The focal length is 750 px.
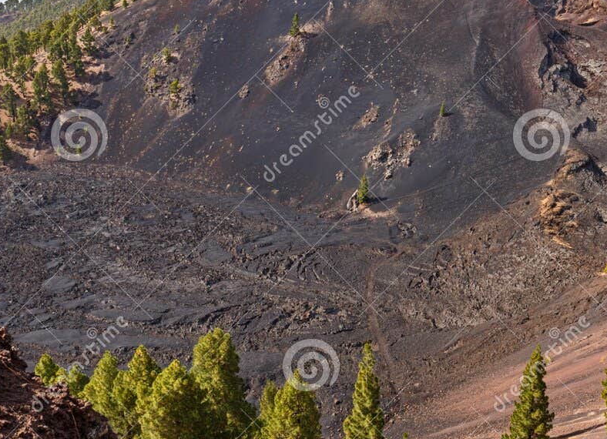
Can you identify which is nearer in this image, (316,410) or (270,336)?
(316,410)

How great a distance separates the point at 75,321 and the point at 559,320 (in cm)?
4155

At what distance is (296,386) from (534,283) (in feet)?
140

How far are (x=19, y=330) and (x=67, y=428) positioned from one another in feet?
187

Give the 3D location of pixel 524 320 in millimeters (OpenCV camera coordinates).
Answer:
(19979, 9158, 65665)

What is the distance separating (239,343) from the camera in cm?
6370

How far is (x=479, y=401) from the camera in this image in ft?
181

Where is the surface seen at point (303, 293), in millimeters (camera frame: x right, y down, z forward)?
(71, 6925, 70955)

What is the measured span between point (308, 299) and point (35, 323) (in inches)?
893

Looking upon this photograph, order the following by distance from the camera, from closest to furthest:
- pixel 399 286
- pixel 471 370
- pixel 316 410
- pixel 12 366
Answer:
pixel 12 366, pixel 316 410, pixel 471 370, pixel 399 286

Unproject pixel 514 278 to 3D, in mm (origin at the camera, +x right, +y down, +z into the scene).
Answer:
(20826, 5795, 72032)

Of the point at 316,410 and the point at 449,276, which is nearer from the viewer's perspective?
the point at 316,410

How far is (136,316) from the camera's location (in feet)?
222

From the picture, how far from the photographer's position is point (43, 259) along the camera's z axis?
76051 millimetres

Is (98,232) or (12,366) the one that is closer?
(12,366)

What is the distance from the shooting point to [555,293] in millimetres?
69498

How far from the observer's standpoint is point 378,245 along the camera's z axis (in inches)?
3086

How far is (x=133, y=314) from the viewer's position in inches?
2669

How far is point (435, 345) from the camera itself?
214ft

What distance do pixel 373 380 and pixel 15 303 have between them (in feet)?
143

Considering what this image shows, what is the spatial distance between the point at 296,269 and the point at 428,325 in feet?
47.8

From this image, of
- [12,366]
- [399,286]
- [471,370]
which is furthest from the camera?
[399,286]

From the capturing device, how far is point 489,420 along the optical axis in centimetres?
5153
